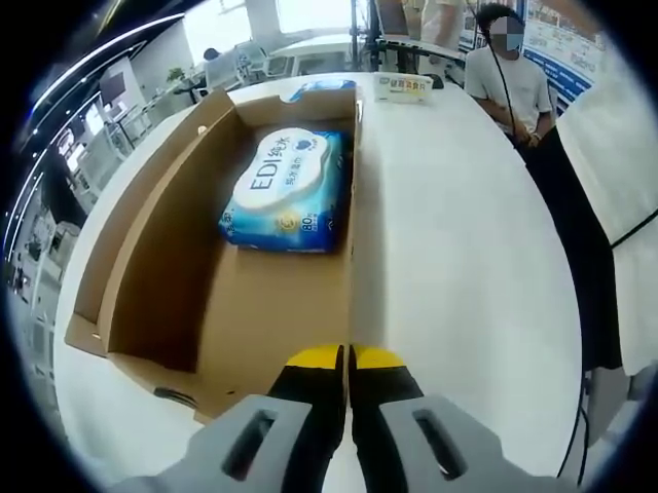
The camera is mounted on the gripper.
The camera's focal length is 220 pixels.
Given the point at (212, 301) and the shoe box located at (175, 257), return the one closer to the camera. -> shoe box located at (175, 257)
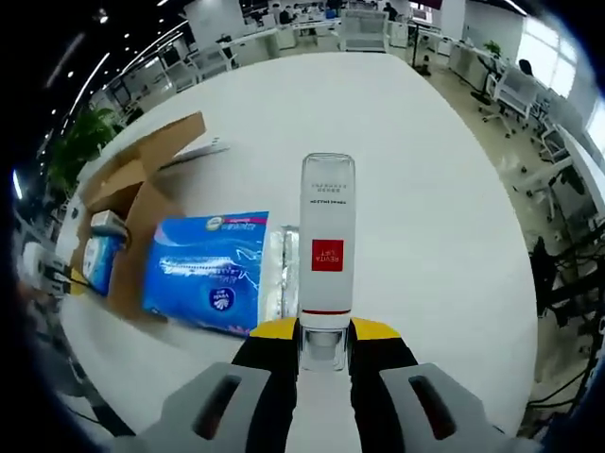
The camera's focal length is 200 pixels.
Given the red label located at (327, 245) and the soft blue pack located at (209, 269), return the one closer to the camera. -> red label
